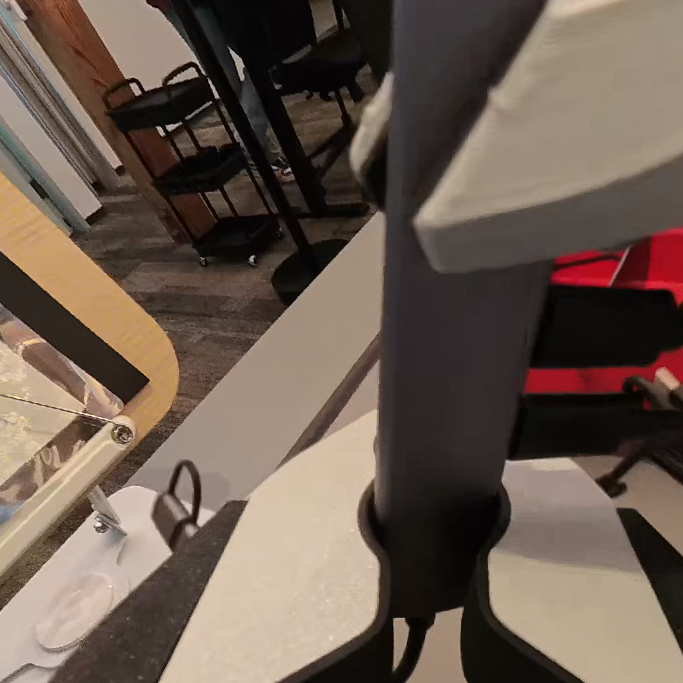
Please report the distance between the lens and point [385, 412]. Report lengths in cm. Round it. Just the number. 8
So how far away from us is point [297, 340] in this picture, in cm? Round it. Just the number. 62
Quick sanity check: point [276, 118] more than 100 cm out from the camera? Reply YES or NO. YES.
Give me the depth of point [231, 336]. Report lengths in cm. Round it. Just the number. 225
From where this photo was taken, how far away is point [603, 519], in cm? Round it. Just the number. 8
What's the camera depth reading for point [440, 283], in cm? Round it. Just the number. 7
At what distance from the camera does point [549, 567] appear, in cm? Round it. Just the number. 7
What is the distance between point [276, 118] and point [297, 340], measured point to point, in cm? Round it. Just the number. 218
